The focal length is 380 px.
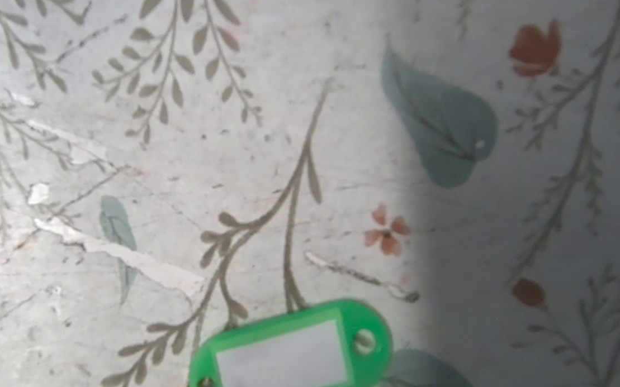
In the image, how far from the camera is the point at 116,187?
0.081 meters

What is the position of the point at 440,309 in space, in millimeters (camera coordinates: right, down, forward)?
(30, 27, 101)

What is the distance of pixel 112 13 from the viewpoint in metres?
0.081

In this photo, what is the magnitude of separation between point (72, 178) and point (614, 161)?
0.415ft

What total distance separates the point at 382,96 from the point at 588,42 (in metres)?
0.047

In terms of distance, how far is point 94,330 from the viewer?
80 millimetres

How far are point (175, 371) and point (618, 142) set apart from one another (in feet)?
0.379

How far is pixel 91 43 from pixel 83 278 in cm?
5.1

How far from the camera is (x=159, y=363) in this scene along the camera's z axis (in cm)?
8.4

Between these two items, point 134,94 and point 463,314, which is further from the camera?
point 463,314

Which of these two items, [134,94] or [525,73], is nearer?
[134,94]

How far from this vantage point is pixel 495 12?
102mm

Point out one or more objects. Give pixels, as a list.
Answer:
- keyring (290,364)

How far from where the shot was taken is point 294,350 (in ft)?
0.299

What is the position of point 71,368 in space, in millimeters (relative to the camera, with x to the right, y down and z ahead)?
(-58, 40, 78)

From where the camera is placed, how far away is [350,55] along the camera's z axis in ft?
0.310

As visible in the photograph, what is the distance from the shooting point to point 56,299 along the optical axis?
77 mm
